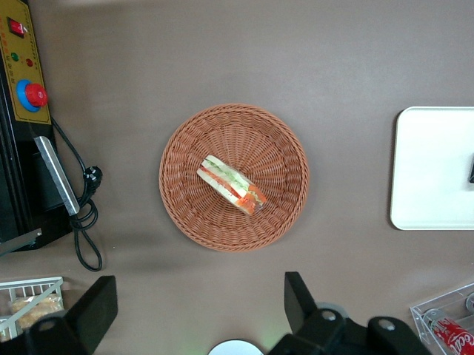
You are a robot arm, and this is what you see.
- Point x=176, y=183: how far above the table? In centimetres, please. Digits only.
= 2.8
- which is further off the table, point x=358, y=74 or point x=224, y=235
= point x=224, y=235
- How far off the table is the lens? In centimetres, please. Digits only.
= 61.4
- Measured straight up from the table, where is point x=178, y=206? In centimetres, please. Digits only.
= 3.8
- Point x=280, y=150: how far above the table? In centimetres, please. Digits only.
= 1.7
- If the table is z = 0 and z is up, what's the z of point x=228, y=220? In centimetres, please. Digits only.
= 1.6
